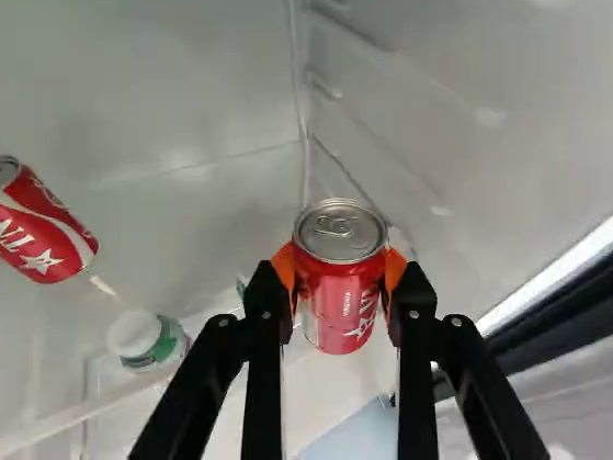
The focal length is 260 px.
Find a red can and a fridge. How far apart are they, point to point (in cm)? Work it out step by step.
Red can: at (338, 234), depth ≈ 14.5 cm
Fridge: at (475, 86), depth ≈ 16.2 cm
Difference in the image plane ≈ 12.4 cm
Depth difference = 16.2 - 14.5 = 1.7 cm
Straight-line distance = sqrt(difference in the image plane^2 + depth difference^2) = sqrt(12.4^2 + 1.7^2) = 12.5 cm
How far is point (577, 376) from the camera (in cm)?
16.9
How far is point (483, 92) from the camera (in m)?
0.160
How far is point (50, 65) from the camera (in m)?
0.244
